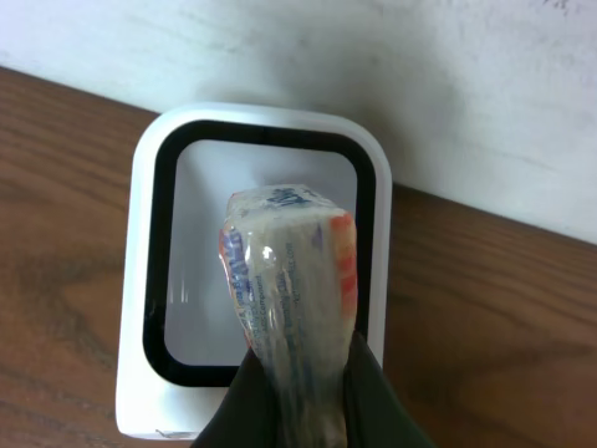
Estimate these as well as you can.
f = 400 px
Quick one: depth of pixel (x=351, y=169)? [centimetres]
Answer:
About 14.4cm from the camera.
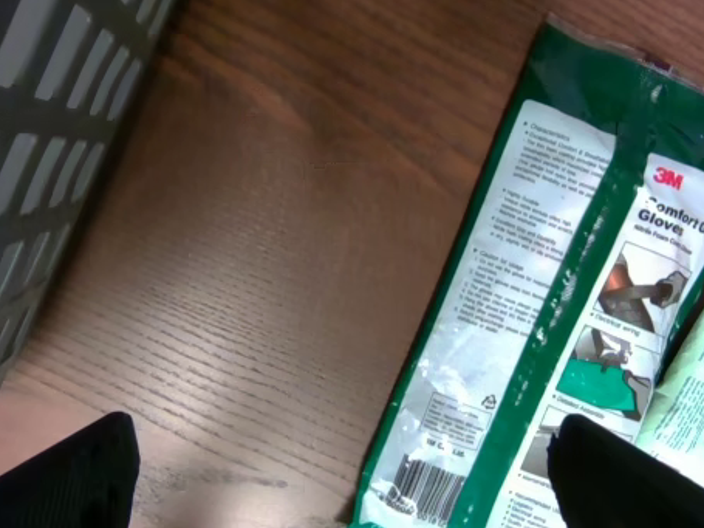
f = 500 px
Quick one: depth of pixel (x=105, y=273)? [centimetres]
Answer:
About 25.6cm from the camera.
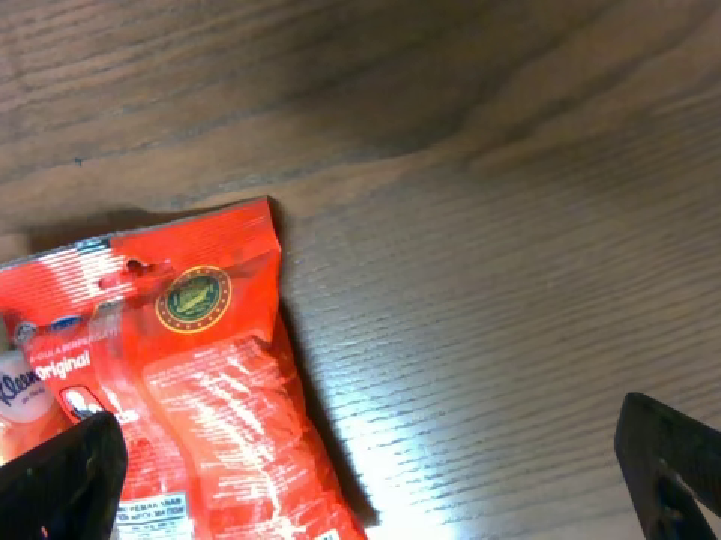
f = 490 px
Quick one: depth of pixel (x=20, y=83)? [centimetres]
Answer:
About 19.8cm from the camera.
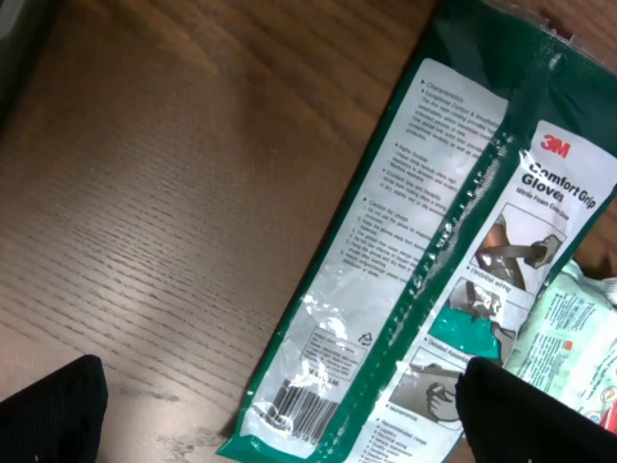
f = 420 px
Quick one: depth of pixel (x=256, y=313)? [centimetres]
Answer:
About 24.7cm from the camera.
